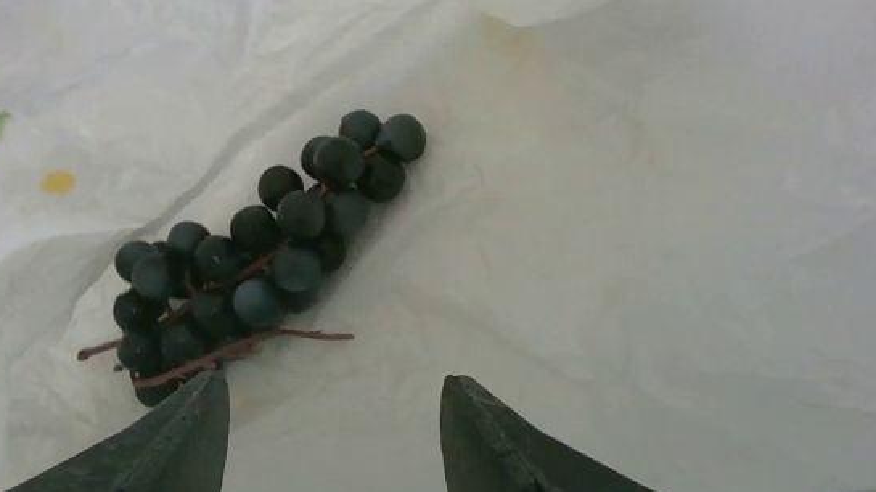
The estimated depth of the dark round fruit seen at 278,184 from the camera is 28.3 cm.
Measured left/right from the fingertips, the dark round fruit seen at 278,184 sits 2.4 cm left.
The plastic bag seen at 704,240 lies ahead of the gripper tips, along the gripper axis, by 7.1 cm.
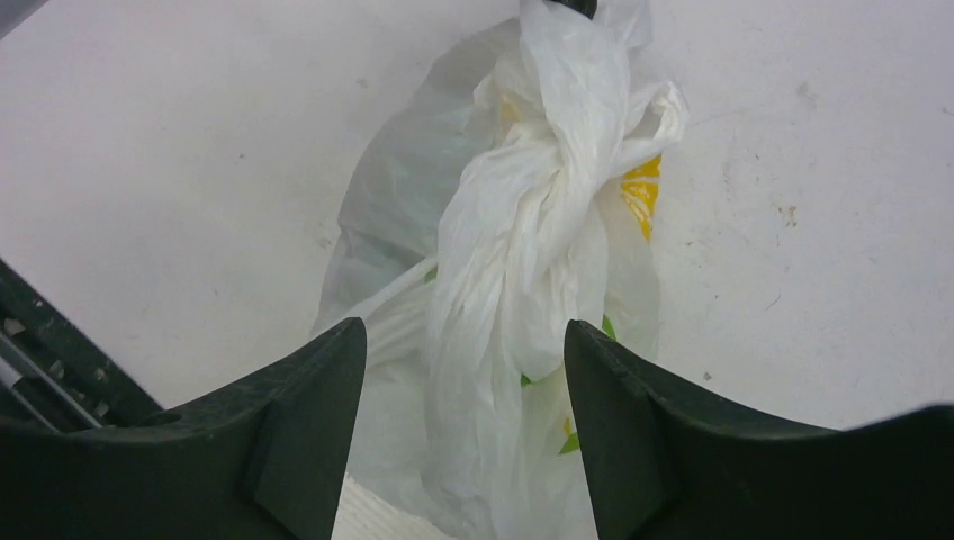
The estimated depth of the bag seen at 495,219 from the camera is 18.2 cm.
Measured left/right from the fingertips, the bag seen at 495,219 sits 1.1 cm right.
